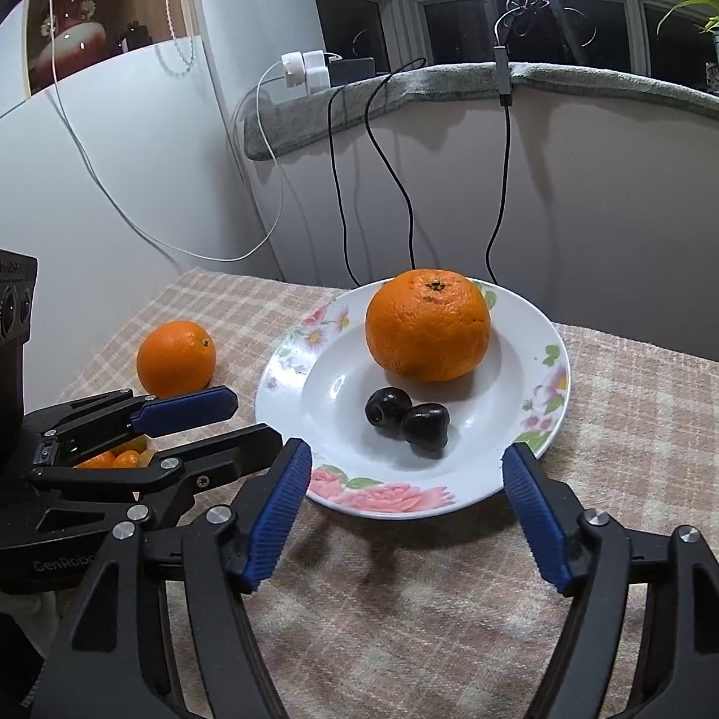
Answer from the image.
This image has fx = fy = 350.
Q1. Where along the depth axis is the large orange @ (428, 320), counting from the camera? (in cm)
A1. 17.7 centimeters

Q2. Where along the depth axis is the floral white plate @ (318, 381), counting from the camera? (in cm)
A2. 21.7 centimeters

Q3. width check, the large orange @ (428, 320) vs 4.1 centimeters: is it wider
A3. yes

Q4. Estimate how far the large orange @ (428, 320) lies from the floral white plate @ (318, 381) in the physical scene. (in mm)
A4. 86 millimeters

